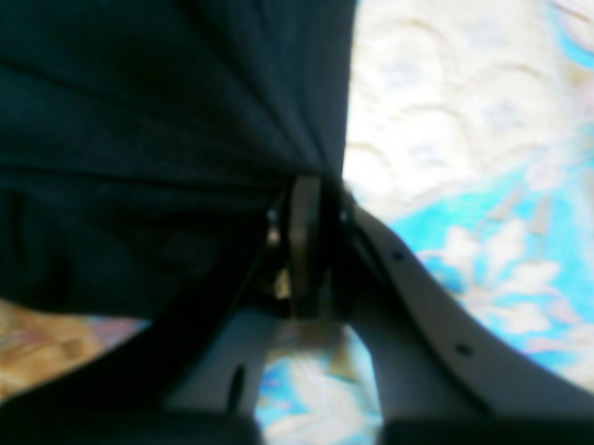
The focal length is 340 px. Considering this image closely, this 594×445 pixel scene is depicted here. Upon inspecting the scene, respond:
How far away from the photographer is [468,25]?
9.9 cm

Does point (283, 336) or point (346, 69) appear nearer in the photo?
point (346, 69)

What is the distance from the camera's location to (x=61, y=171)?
10.8cm

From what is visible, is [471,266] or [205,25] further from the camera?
[471,266]

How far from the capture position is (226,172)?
10.7 cm

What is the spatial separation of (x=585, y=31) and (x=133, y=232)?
0.511ft

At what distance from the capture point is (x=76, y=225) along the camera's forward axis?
11.1cm

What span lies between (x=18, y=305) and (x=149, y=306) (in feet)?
0.148

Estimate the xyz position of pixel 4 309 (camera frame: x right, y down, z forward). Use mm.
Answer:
(-101, 30, 122)

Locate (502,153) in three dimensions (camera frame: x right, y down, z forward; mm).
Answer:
(68, -23, 108)

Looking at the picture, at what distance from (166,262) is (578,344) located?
158mm

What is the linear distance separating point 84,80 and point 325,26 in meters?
0.072

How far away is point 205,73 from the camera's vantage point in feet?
0.330

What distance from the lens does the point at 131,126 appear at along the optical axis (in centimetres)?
10.6

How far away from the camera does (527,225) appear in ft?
0.374

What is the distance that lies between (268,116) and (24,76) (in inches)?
2.81

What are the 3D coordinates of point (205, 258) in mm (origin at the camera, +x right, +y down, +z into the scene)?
(-30, 12, 113)

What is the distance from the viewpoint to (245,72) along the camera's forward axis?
0.324 feet

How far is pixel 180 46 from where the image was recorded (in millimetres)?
99

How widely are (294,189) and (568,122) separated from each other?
93 mm
